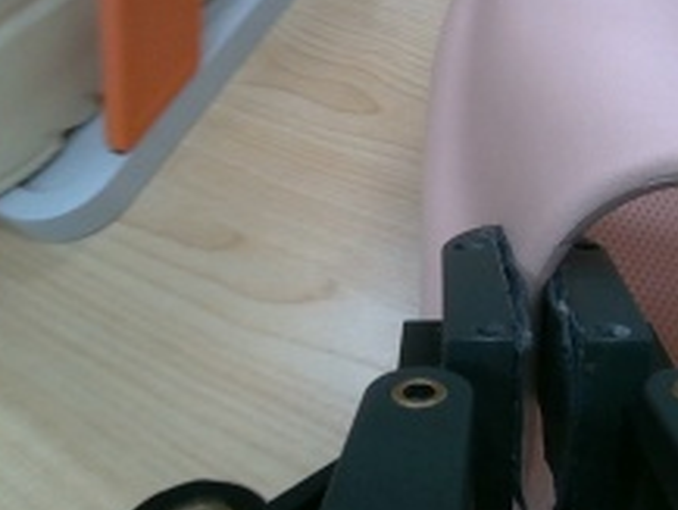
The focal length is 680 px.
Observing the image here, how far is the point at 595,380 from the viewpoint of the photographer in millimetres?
70

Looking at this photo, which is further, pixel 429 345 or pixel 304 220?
pixel 304 220

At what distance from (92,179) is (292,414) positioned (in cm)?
9.2

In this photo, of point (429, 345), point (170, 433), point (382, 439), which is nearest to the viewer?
point (382, 439)

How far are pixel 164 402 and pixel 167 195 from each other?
0.065m

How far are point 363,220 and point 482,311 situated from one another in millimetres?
122

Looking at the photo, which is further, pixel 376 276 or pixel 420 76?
pixel 420 76

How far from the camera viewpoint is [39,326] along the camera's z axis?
20.9 centimetres

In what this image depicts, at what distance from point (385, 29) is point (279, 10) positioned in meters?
0.039

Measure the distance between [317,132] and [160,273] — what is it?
2.45 inches

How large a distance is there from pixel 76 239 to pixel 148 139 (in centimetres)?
3.6

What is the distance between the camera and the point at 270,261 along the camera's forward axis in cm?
20.0

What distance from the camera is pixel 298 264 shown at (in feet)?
0.647

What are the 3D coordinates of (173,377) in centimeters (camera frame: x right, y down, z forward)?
(-4.3, 3.2, 19.1)

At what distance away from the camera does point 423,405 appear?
0.069 meters

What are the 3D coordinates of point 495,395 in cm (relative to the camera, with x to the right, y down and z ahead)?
(1.8, 1.6, 7.5)

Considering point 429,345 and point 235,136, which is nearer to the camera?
point 429,345

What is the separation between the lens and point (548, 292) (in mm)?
83

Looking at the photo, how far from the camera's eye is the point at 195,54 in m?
0.219

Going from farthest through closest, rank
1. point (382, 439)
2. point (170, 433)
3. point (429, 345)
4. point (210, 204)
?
point (210, 204) > point (170, 433) > point (429, 345) > point (382, 439)

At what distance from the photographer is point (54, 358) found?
0.203 metres

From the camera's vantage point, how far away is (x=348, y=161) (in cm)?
20.9

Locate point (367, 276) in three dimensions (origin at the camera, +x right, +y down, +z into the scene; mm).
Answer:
(9, 6, 190)
